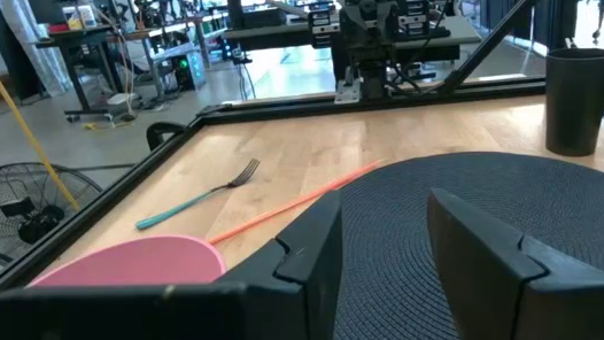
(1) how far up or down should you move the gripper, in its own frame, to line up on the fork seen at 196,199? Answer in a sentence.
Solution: It's 18.8 cm down in the gripper's frame.
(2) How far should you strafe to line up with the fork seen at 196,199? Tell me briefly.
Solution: 21.0 cm left, more or less.
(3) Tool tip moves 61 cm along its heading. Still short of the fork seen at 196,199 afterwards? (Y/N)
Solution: N
